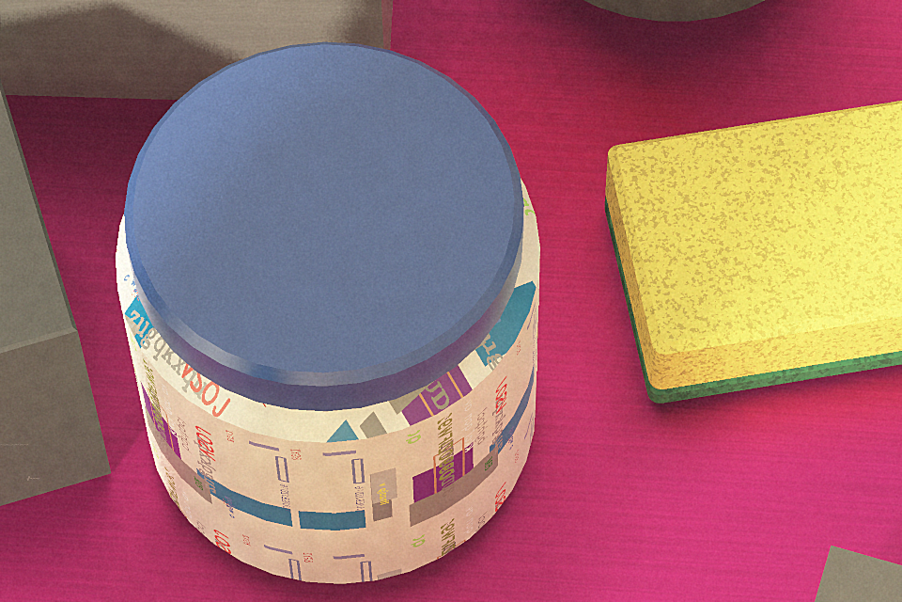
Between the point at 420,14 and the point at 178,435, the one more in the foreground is the point at 178,435.
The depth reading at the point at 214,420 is 654 mm.
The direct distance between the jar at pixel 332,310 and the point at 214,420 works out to 36 mm.
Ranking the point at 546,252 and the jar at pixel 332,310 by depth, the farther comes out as the point at 546,252.
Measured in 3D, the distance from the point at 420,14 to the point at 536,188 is 58 mm.
